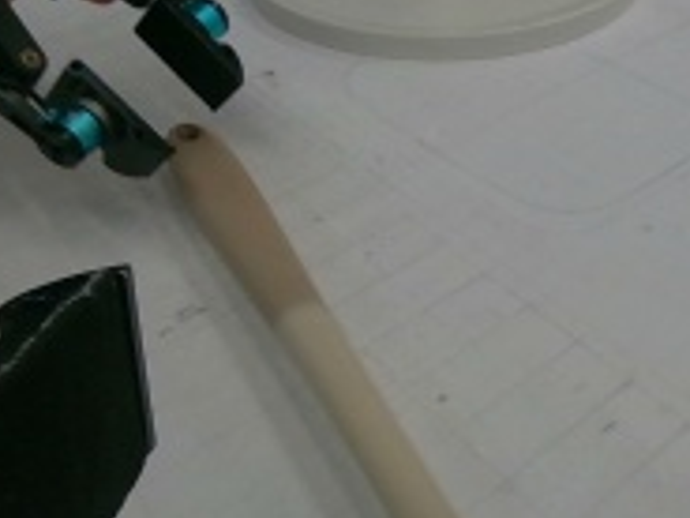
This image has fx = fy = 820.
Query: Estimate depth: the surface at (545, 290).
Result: 10 inches
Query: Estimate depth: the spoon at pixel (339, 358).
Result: 9 inches
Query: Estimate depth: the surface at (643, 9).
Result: 15 inches
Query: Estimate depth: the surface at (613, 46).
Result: 14 inches
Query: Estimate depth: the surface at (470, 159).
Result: 12 inches
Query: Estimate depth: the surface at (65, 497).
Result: 3 inches
